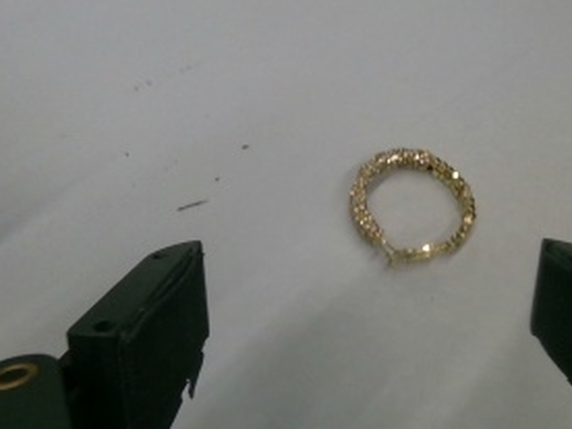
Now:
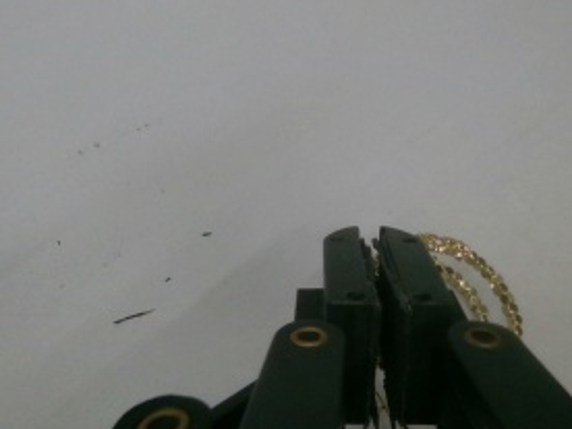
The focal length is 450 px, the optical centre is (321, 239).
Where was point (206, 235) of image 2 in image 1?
[244, 147]
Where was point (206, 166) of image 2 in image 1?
[240, 98]
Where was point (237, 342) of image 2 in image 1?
[274, 222]
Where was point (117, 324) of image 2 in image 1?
[179, 211]
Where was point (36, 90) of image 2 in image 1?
[92, 41]
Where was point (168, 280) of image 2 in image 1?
[217, 180]
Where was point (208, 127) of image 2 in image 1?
[239, 69]
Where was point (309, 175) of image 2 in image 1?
[324, 104]
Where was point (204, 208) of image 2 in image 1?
[241, 128]
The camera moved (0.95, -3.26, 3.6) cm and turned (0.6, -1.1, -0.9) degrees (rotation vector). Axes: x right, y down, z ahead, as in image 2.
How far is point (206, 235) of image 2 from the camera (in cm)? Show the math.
Same point in image 1: (244, 147)
Lens distortion: small
Corrected for the turn = (244, 147) rotated by (-0.6, 1.1, 0.9) degrees = (254, 151)
Shift in y = 151 - 235 = -84 px
Pixels from centre = 151 - 239 = -88 px
Depth = (focal length * move down - pixels from centre * move ahead) / shift = (450 * (-3.26) - (-88) * 3.6) / (-84) = (-1467 - (-316.8)) / (-84) = -1150.2 / (-84) = 13.7 cm
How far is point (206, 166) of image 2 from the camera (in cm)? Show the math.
Same point in image 1: (240, 98)
Lens distortion: small
Corrected for the turn = (240, 98) rotated by (-0.6, 1.1, 0.9) degrees = (251, 102)
Shift in y = 102 - 166 = -64 px
Pixels from centre = 102 - 239 = -137 px
Depth = (focal length * move down - pixels from centre * move ahead) / shift = (450 * (-3.26) - (-137) * 3.6) / (-64) = (-1467 - (-493.2)) / (-64) = -973.8 / (-64) = 15.2 cm
